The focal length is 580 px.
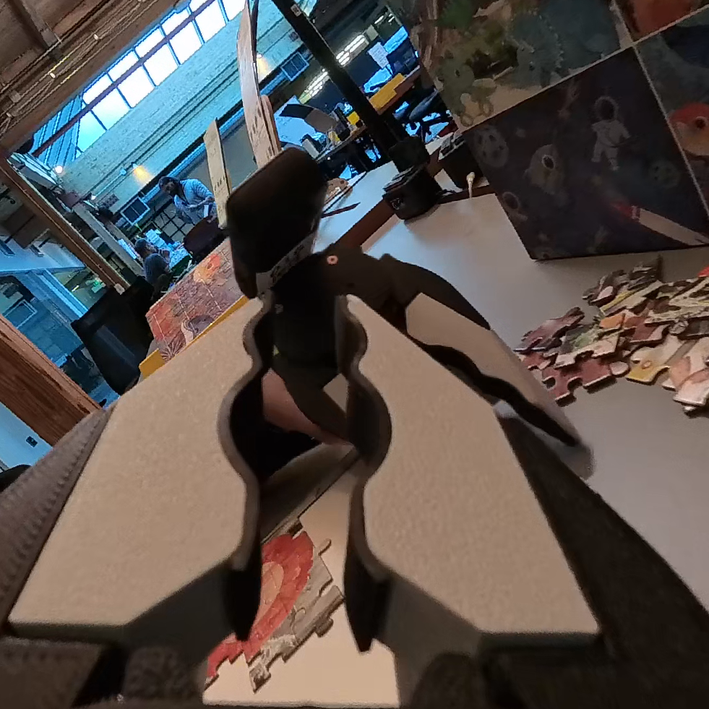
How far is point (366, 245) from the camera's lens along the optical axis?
90.9 cm

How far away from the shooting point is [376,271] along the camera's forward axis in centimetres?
31.0

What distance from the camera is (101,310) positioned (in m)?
2.823

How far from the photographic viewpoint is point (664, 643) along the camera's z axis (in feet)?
0.216

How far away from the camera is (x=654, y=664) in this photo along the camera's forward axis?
6.4 centimetres

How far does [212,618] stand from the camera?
6.9cm

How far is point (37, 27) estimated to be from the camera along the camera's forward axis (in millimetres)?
4733
